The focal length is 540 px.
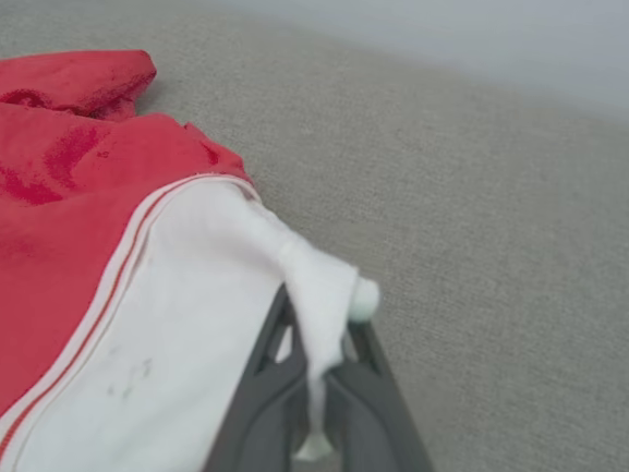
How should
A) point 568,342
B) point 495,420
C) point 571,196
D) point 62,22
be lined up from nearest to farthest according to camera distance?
point 495,420 < point 568,342 < point 571,196 < point 62,22

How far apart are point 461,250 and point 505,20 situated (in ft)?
1.102

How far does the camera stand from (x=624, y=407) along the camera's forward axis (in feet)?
0.888

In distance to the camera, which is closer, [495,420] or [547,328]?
[495,420]

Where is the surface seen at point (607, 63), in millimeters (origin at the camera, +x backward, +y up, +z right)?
(-535, 172, 293)

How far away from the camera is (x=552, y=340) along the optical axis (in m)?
0.290

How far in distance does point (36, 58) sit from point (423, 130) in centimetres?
26.3

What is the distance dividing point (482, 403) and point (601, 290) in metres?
0.110

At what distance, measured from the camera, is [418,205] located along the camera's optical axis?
1.111ft

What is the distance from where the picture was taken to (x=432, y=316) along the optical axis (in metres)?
0.291

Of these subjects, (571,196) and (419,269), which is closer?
(419,269)

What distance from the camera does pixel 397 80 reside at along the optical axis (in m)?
0.431

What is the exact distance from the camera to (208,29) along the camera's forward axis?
17.85 inches

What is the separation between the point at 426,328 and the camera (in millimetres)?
287

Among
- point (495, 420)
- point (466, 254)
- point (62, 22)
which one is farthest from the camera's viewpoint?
point (62, 22)

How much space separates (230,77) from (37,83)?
0.448ft

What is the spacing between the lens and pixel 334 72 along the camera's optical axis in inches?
16.78

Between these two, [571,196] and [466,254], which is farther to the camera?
[571,196]

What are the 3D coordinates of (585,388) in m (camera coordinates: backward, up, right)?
(-0.275, -0.080, 0.143)

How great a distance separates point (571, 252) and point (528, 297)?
0.161ft

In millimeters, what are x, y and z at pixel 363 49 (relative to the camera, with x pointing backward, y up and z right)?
(-468, 162, 42)

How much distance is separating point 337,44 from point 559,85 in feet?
0.851

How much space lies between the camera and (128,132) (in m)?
0.278
